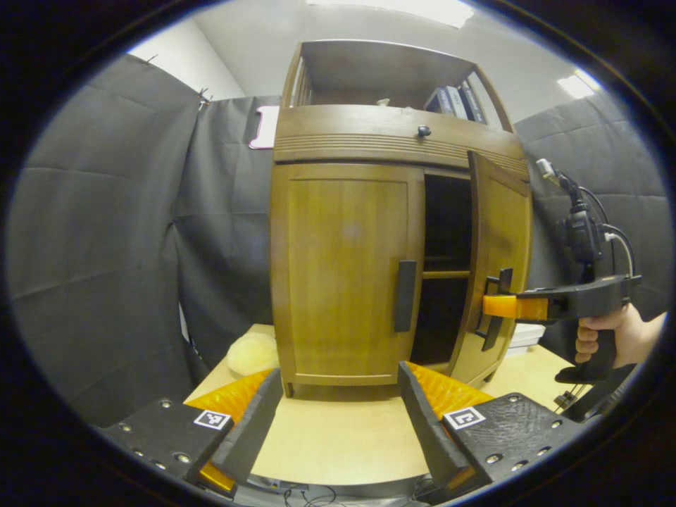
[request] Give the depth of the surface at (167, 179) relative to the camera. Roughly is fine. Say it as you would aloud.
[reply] Eighty-seven centimetres
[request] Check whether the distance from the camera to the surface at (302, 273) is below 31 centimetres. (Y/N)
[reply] N
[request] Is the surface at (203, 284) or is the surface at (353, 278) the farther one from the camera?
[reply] The surface at (203, 284)
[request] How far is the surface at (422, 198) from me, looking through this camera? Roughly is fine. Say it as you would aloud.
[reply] Forty-eight centimetres
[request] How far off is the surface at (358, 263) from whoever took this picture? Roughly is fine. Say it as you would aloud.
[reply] Fifty-one centimetres
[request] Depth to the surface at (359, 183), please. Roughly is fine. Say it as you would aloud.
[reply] Forty-nine centimetres
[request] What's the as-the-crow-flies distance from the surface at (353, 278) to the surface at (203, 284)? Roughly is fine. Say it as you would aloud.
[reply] Ninety-seven centimetres
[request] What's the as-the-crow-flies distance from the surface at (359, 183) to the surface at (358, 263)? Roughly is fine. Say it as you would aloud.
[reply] Twenty-one centimetres
